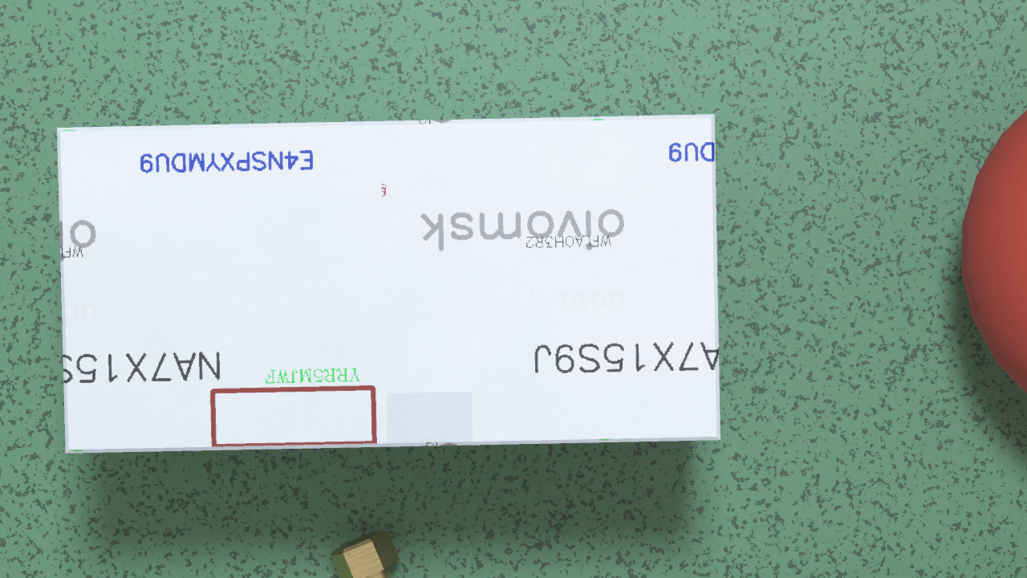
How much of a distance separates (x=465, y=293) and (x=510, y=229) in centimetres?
1.6

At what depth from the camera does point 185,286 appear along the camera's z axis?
20.52 inches

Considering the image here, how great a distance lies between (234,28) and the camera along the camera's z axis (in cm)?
59.8

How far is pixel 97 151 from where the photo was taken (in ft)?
1.707

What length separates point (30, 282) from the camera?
60.0 centimetres

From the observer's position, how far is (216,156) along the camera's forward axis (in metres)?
0.520

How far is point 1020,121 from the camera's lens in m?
0.556

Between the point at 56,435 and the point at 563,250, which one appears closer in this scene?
the point at 563,250

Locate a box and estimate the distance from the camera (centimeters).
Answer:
[389,283], 52.1 centimeters

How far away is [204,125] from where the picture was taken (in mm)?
521

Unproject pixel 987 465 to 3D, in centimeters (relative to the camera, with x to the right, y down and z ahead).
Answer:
(11.0, 4.1, 60.1)

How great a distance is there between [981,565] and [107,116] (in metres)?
0.229

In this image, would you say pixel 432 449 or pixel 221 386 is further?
pixel 432 449

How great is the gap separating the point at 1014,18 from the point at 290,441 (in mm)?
201

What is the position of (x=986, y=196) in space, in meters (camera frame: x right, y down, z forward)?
(0.101, -0.020, 0.552)

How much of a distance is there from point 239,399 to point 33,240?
0.102 metres

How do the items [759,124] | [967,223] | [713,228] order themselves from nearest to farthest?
[713,228] < [967,223] < [759,124]

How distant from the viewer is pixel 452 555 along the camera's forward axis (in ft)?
1.975
